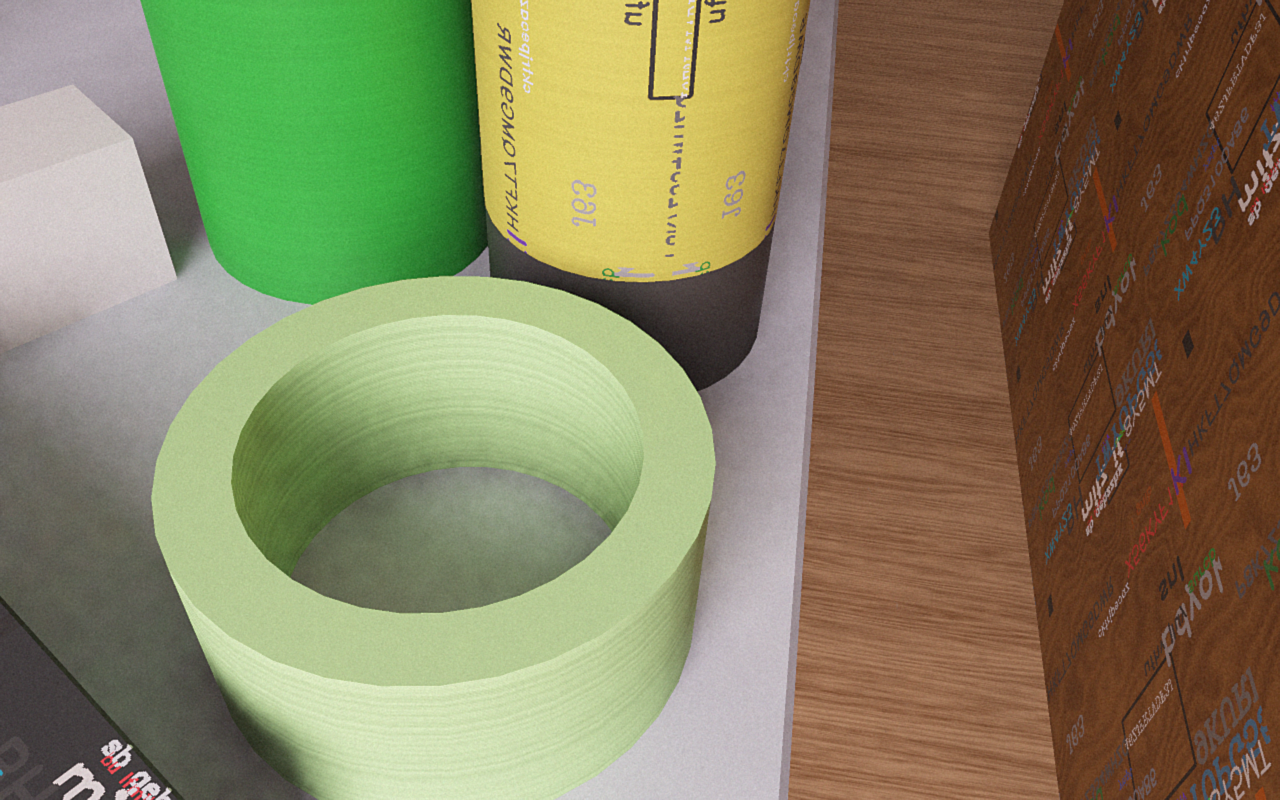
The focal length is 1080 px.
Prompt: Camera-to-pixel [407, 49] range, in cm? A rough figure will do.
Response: 26 centimetres.

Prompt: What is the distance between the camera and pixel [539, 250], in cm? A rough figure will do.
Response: 26 centimetres.

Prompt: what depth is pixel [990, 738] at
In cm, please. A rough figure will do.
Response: 89 centimetres.

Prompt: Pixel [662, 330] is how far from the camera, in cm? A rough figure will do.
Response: 27 centimetres.

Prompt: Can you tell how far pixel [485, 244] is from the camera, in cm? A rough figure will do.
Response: 33 centimetres.

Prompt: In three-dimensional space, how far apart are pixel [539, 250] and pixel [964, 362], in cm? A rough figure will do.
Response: 104 centimetres.

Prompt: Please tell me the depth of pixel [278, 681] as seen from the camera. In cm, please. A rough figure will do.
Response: 17 centimetres.

